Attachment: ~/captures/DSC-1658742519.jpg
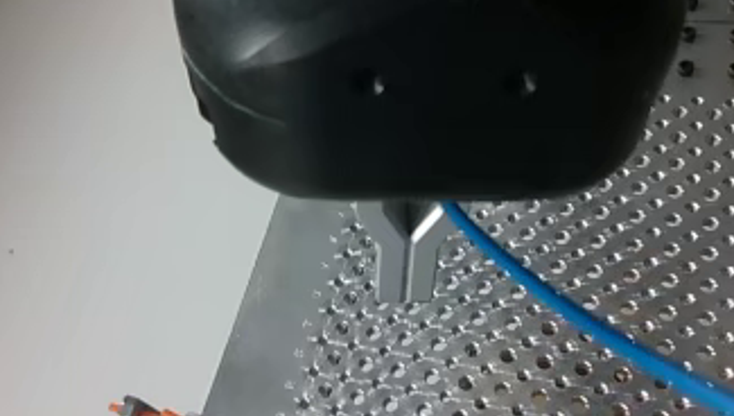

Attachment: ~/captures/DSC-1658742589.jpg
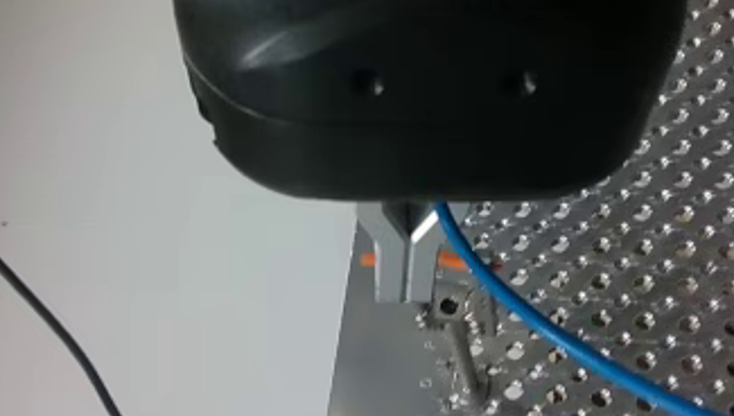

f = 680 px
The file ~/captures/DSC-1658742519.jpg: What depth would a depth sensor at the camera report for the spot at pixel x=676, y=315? 37.8 cm
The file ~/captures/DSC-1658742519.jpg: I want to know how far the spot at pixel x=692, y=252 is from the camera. 39.6 cm
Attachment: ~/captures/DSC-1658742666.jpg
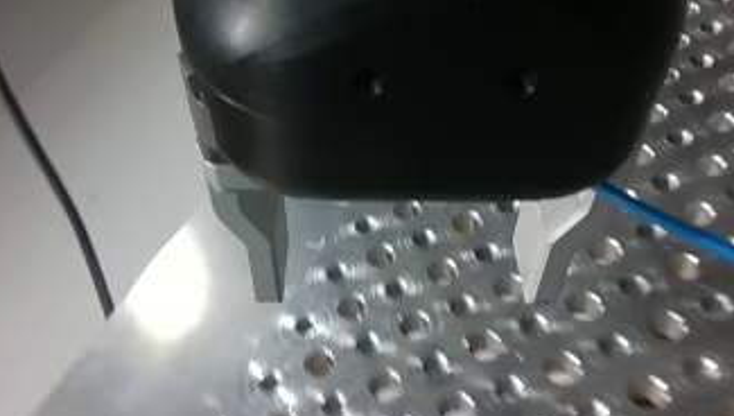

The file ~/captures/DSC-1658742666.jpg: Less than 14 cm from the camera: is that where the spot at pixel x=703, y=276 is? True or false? false
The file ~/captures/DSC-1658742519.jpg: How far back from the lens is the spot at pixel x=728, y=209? 40.7 cm
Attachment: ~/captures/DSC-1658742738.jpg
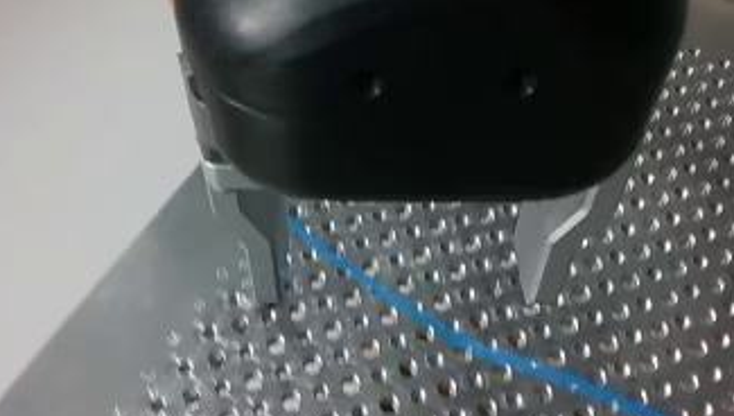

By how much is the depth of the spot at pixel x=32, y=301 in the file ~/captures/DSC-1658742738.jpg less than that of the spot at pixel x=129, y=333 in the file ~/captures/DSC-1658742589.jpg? 7.0 cm
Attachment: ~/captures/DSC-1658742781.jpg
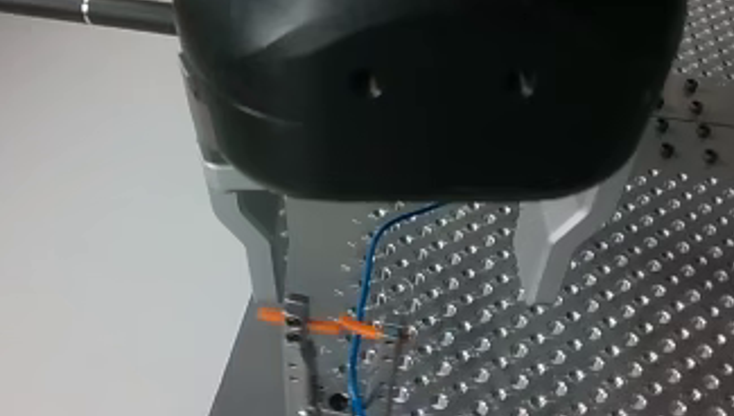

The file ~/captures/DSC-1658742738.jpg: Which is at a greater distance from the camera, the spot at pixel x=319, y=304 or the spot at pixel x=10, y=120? the spot at pixel x=10, y=120
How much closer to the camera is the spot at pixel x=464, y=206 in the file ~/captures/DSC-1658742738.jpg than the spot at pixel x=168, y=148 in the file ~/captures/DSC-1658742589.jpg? 7.9 cm
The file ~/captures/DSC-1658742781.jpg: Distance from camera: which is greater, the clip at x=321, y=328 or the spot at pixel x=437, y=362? the spot at pixel x=437, y=362
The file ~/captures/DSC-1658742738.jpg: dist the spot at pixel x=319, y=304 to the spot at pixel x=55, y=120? 18.9 cm
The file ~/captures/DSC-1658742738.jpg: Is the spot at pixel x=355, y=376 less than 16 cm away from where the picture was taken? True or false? false
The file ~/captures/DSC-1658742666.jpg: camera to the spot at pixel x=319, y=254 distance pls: 21.3 cm
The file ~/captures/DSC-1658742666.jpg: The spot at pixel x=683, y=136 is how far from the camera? 21.8 cm
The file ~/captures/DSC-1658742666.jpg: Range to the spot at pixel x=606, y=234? 19.7 cm
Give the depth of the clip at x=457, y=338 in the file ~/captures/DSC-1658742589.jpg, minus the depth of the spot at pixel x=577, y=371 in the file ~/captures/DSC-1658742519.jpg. -12.1 cm
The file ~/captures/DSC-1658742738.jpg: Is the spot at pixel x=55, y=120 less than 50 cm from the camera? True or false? true
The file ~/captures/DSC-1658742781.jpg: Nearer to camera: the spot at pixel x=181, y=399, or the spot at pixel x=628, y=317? the spot at pixel x=181, y=399
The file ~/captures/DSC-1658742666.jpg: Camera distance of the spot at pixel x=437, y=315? 19.0 cm
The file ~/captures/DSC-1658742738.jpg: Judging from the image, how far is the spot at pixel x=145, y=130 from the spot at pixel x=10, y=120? 7.5 cm
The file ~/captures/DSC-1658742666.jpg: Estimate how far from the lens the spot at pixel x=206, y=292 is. 21.2 cm
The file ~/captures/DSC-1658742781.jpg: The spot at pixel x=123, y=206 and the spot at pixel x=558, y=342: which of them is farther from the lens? the spot at pixel x=123, y=206
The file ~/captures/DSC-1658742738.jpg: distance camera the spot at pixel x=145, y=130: 39.2 cm
